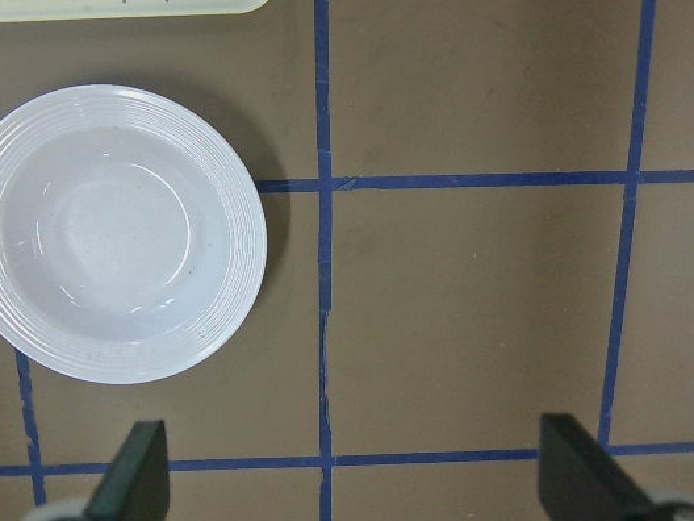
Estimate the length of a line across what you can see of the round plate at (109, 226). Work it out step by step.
Physical size ≈ 22.2 cm
Edge pixels: (111, 86), (111, 382)
Size in the image = 382 − 86 = 296 px
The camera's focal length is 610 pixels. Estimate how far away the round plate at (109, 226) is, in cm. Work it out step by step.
Distance from the camera = focal length × physical size / size in the image = 610 × 22.2 / 296 = 45.8 cm
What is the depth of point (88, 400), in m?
0.506
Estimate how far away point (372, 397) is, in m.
0.511
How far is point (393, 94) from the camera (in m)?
0.452
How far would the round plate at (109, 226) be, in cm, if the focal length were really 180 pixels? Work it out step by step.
Distance from the camera = focal length × physical size / size in the image = 180 × 22.2 / 296 = 13.5 cm
